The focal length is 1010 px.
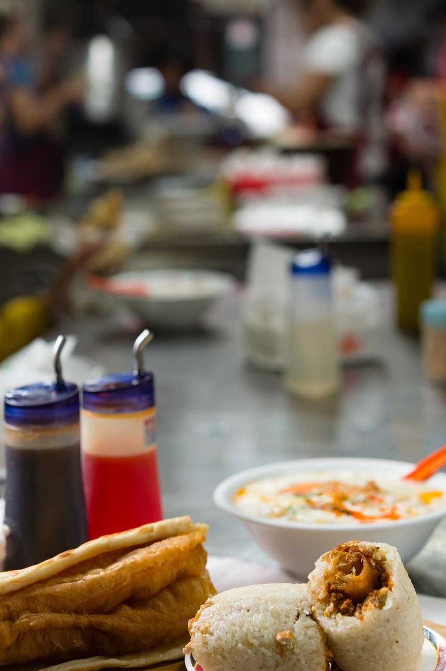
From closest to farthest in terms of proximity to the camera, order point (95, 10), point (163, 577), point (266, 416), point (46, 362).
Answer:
point (163, 577) < point (46, 362) < point (266, 416) < point (95, 10)

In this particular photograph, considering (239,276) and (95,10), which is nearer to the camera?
(239,276)

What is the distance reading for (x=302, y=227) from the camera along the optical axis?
4.11 meters

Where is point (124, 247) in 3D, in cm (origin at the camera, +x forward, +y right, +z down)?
(322, -31, -28)

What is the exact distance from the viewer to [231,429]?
1.94 m

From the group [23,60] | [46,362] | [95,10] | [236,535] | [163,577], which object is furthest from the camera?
[95,10]

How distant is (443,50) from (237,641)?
7.17 metres

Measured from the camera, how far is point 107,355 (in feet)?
8.24

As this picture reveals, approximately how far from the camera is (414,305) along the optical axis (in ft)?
8.81

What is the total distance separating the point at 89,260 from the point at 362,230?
1368 mm

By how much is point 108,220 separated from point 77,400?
1818 mm

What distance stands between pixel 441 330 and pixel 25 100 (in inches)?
179

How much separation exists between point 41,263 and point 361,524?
2.82 m

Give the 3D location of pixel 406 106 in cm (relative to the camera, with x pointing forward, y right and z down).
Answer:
(455, 82, -103)

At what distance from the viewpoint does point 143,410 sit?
124cm

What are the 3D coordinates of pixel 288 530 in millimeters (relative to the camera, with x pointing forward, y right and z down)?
(1179, 76, 226)

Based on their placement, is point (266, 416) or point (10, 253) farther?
point (10, 253)

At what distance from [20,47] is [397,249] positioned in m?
4.20

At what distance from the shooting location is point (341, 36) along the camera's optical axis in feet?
21.1

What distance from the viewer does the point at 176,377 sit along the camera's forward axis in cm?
237

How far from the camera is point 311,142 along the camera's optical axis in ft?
21.6

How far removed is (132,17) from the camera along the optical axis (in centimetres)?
933

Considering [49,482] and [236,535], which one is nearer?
[49,482]
